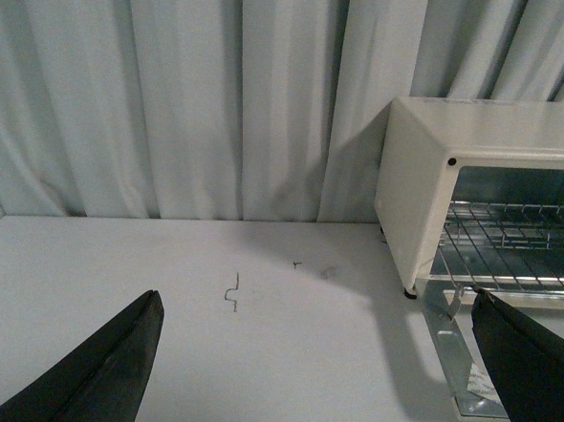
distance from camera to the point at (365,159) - 54.3 cm
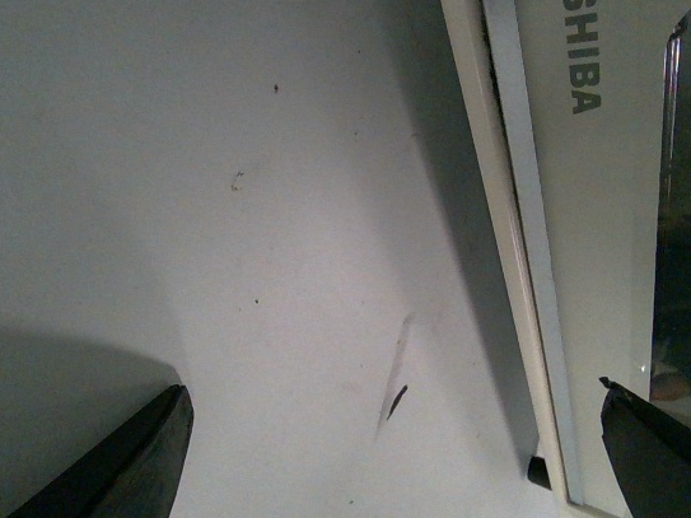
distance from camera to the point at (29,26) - 7.0 cm
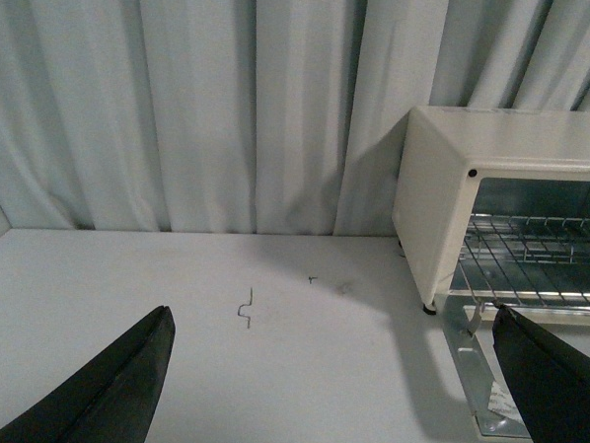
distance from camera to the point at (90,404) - 6.6 cm
